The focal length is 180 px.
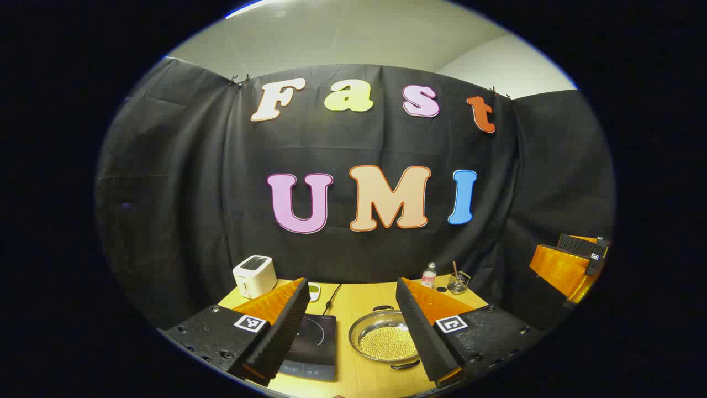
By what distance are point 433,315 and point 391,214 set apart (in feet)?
2.099

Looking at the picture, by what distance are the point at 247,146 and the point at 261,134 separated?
9.6cm

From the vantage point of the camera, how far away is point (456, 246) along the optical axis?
0.725 metres

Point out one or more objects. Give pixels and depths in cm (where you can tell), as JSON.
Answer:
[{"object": "white toaster", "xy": [255, 275], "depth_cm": 54.2}, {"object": "small bottle", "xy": [429, 275], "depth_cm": 61.6}, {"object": "shallow steel pot", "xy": [384, 338]}, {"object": "black induction cooktop", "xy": [314, 345]}, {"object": "wooden table", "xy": [354, 301], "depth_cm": 63.6}, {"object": "cable", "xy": [329, 302]}]

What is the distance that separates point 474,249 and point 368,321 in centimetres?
66.6

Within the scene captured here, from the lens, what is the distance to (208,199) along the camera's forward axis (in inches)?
24.57

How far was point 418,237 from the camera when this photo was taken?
74.2 cm

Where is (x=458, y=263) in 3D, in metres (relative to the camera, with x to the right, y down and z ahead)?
(0.531, 0.352, 0.730)

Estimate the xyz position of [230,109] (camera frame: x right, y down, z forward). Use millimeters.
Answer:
(-701, -597, 685)

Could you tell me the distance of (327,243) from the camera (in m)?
0.744

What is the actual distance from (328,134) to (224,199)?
0.618 meters

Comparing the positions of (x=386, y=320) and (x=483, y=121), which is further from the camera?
(x=483, y=121)

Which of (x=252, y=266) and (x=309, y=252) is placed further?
(x=309, y=252)

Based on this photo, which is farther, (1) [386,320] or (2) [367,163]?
(2) [367,163]

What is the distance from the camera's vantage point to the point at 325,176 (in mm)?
705

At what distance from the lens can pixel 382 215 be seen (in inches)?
28.01

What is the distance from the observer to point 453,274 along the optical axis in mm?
685

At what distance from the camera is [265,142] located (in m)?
0.703
